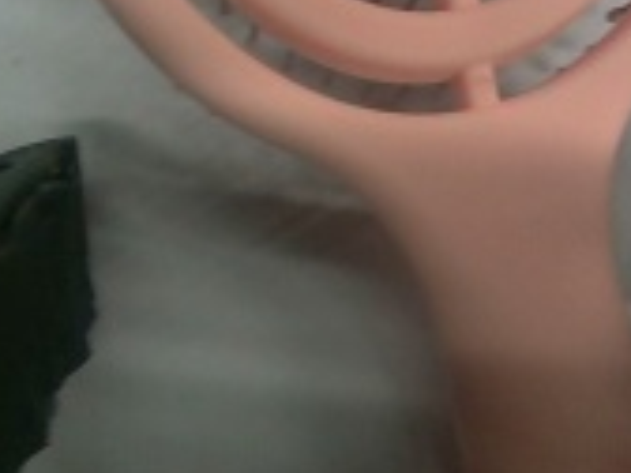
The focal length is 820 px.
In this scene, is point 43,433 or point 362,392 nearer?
point 43,433

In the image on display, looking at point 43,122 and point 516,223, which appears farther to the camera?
point 43,122

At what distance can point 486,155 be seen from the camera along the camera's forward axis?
0.080 meters

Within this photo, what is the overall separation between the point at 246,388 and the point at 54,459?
0.025m

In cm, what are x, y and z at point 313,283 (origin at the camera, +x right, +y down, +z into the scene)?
(0.0, 0.6, 10.4)

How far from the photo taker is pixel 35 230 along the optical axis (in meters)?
0.075

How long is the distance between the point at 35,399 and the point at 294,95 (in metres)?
0.037

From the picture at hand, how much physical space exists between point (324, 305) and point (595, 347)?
3.5 cm

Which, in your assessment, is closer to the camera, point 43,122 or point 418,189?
point 418,189

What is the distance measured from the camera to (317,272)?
0.104 meters

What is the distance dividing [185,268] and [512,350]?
42 mm

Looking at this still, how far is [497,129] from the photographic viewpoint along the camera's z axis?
79 mm

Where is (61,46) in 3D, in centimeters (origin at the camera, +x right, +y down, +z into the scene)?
(-3.2, -2.4, 10.2)

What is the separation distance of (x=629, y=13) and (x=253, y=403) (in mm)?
63

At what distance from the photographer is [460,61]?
77 millimetres

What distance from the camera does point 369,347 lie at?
0.104 meters

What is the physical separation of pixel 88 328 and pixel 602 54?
6.5 centimetres

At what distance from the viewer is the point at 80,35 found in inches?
4.03

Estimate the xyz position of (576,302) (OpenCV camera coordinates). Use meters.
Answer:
(0.026, 0.006, 0.082)

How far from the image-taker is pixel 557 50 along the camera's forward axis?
10.5 cm

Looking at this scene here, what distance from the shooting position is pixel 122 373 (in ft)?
0.338
